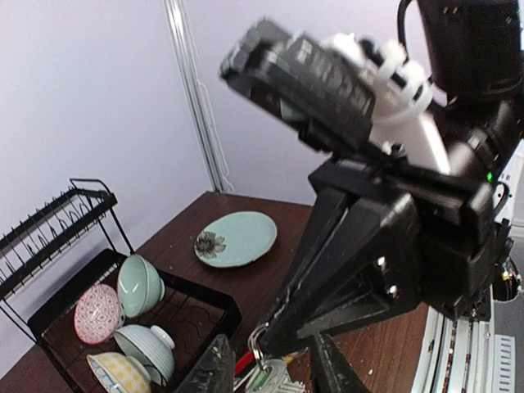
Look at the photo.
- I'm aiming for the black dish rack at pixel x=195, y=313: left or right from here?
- Left
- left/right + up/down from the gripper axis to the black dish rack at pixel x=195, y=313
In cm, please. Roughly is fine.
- Left by 14 centimetres, then down by 29 centimetres
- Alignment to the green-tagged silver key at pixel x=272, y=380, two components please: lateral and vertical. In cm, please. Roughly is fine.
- Left by 0 centimetres, then down by 3 centimetres
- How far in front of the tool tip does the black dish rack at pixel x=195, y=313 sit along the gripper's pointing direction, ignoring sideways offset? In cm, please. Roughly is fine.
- 27 centimetres
